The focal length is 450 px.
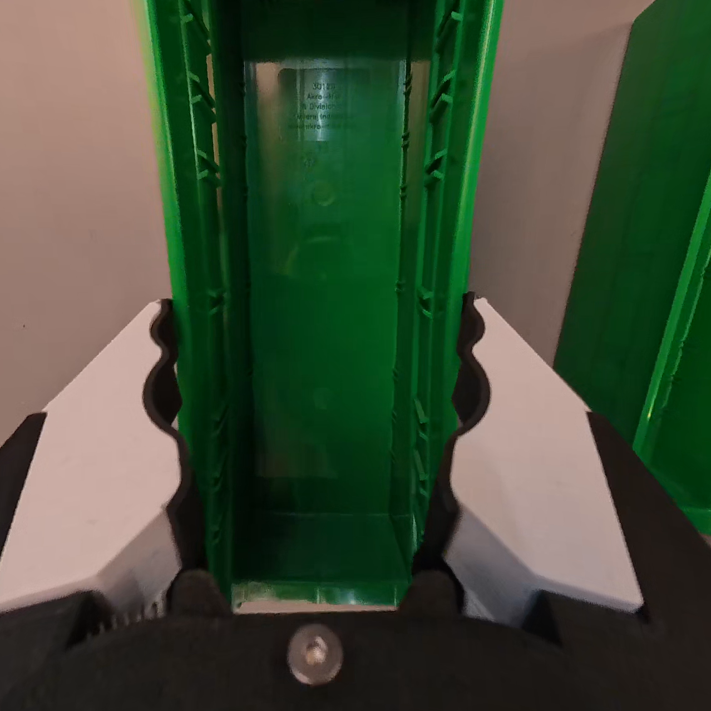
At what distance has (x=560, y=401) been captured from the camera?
0.307 feet

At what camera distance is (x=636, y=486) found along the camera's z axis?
0.255 feet

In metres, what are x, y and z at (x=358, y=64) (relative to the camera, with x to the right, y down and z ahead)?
(0.000, -0.128, 0.192)

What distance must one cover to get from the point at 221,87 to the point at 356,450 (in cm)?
17.0

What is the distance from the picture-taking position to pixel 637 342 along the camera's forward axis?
21.9cm

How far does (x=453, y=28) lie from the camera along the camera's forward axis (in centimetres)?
14.2

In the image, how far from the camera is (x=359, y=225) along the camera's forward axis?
20.7 cm

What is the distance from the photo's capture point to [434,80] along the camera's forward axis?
6.37 inches

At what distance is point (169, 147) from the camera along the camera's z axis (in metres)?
0.12

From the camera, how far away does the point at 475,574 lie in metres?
0.07

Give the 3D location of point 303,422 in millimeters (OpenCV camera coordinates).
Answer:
(-28, 32, 223)

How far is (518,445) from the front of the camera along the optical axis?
83 mm

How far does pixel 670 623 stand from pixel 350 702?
0.04m

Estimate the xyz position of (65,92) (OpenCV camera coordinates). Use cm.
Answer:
(-17.3, -15.7, 24.6)
